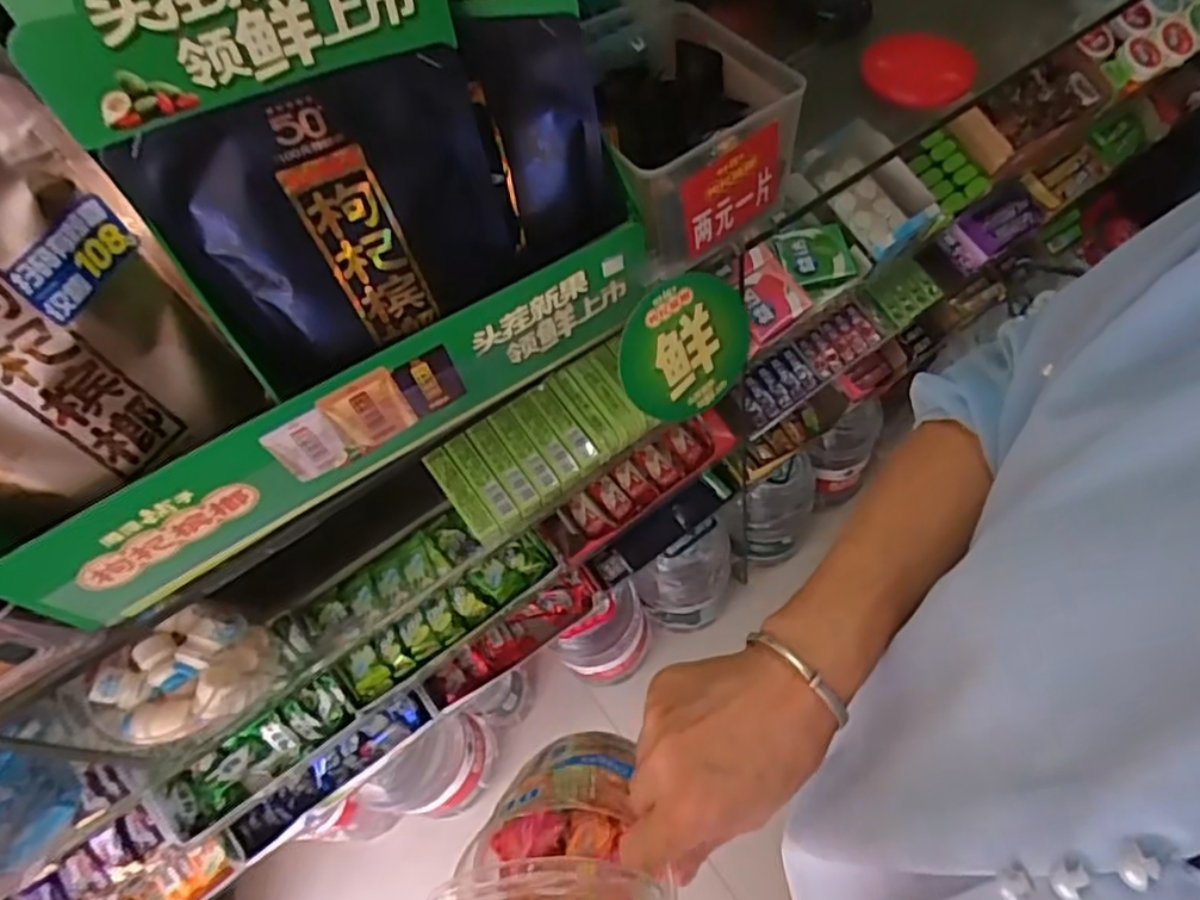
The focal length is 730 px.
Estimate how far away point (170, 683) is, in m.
0.51
